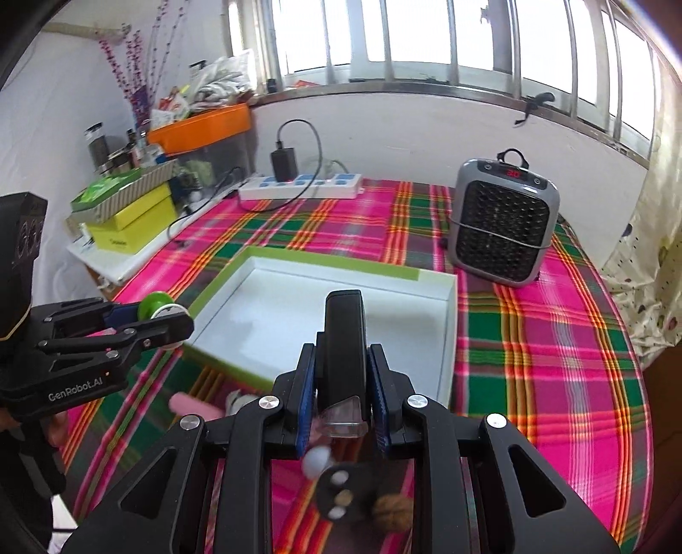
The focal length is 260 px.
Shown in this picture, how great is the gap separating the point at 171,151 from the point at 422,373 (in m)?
0.68

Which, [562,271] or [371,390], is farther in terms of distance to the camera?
[562,271]

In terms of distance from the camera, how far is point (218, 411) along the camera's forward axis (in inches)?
6.67

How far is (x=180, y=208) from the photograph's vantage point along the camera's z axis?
1.756ft

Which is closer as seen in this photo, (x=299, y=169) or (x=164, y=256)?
(x=164, y=256)

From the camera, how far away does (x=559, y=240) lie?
32.9cm

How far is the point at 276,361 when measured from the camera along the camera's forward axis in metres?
0.22

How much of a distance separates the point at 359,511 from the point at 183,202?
2.260 feet

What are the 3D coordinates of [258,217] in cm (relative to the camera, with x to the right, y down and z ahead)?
(-14.1, -12.1, 43.8)

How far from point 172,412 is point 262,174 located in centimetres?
65.9

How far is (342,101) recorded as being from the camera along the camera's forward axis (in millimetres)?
483

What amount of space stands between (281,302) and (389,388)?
20.7 cm

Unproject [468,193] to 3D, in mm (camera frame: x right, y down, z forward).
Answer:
(129, -92, 228)

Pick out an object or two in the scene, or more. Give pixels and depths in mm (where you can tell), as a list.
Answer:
- grey fan heater (504, 217): 216 mm
- walnut (392, 514)
- small white ball (317, 462): 137 mm
- box (451, 307)
- black disc (341, 496): 117 mm

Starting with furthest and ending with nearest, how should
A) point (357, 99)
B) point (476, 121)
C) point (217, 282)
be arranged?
point (357, 99)
point (476, 121)
point (217, 282)

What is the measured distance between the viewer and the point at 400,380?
9.0 cm

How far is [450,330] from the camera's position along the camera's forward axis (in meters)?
0.21

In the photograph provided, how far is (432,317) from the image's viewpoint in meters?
0.24
